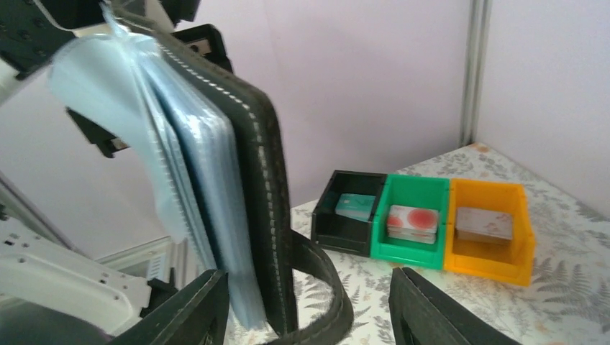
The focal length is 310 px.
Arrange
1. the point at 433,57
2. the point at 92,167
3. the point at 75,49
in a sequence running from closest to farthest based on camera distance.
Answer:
the point at 75,49 < the point at 92,167 < the point at 433,57

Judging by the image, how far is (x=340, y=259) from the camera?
601 millimetres

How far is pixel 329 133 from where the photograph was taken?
721mm

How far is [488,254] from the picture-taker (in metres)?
0.539

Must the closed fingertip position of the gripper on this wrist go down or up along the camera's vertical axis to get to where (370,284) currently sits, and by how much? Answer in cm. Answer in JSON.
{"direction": "down", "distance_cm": 16.0}

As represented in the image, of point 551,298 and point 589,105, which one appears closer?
point 551,298

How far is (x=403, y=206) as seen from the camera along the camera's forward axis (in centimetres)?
62.2

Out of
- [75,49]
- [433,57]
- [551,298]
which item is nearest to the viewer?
[75,49]

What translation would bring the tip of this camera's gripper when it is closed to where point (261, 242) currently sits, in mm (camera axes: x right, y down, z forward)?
(-16, -13, 2)

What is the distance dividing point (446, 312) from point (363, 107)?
68.0cm

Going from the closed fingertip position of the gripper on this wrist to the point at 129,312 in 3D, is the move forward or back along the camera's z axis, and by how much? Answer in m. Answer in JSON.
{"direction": "forward", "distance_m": 0.299}

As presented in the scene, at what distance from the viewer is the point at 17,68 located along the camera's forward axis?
0.736ft

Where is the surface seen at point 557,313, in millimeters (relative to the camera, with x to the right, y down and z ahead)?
(365, 200, 444)

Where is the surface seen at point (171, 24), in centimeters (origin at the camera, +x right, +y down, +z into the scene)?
(-10.3, -11.6, 23.5)

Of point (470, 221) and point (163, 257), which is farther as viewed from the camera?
point (163, 257)

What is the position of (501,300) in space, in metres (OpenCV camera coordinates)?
(0.303, 0.194, 0.473)

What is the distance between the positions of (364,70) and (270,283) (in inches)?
24.95

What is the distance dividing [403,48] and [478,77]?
0.212 metres

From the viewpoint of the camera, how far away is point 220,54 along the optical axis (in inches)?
8.10

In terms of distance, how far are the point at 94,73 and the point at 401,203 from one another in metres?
0.618

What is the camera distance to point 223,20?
543 millimetres

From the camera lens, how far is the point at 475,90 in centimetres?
74.4

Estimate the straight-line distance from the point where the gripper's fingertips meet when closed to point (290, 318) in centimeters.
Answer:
1.8

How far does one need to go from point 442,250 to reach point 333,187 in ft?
0.855

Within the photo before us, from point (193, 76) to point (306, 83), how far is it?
22.88 inches

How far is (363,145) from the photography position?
766 mm

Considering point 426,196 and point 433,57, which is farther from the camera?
point 433,57
